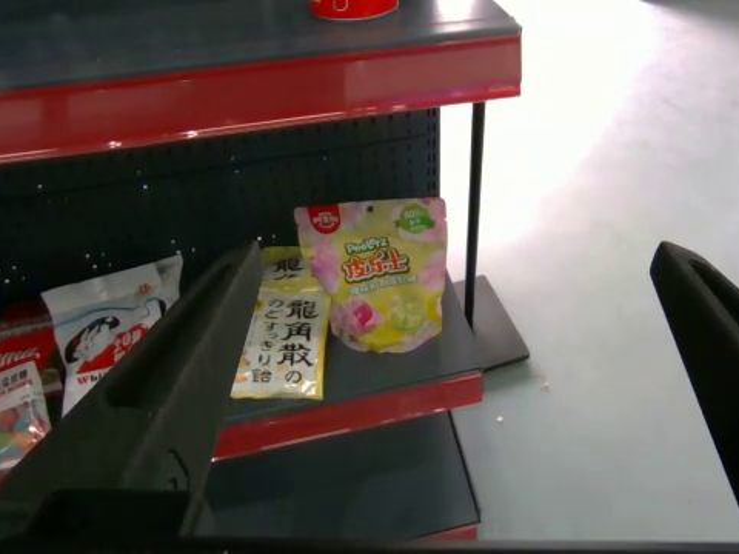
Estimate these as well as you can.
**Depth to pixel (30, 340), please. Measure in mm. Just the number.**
690

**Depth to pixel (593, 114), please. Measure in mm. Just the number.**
1921

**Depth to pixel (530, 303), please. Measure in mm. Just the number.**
1332

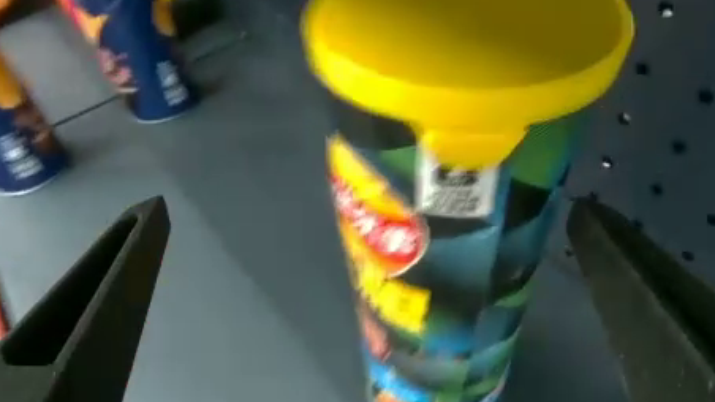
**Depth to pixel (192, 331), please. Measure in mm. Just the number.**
304

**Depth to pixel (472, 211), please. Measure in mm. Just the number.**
122

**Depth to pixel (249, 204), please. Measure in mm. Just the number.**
373

